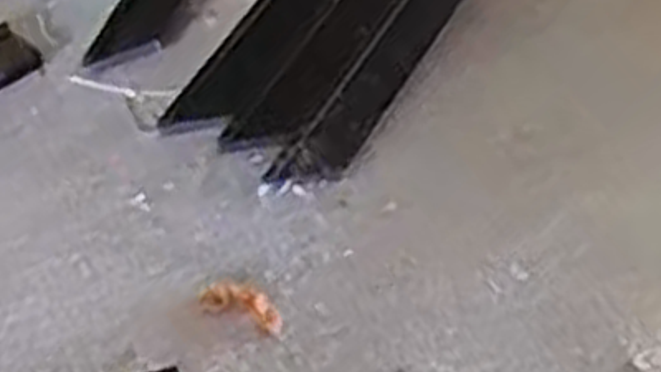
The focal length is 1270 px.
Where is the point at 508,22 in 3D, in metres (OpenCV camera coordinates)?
(0.132, -0.122, 0.948)

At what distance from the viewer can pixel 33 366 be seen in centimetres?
75.3

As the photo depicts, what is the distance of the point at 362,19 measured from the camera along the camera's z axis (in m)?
0.926

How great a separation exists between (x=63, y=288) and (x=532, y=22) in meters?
0.403

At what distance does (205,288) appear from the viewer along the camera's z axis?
78.8 centimetres

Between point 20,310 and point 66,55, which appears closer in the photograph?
point 20,310

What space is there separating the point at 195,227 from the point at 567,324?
0.793 feet

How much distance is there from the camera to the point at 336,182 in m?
0.855

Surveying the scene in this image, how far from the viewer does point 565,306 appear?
2.639 feet

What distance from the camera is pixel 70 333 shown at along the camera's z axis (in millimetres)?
769

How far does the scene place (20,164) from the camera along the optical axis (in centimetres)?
85.8

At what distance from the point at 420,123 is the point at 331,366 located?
205 millimetres

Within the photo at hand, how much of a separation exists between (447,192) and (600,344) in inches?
5.64

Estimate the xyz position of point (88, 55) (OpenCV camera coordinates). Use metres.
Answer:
(-0.177, -0.095, 0.920)

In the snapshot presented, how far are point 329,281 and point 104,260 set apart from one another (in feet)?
0.468

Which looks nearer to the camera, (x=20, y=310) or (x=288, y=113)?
(x=20, y=310)

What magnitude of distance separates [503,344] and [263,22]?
0.294 m

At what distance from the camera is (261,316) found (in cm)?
78.7

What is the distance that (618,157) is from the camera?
888 mm

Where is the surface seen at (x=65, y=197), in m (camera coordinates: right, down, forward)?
(-0.175, 0.008, 0.835)

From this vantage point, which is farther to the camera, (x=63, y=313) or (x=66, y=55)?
(x=66, y=55)
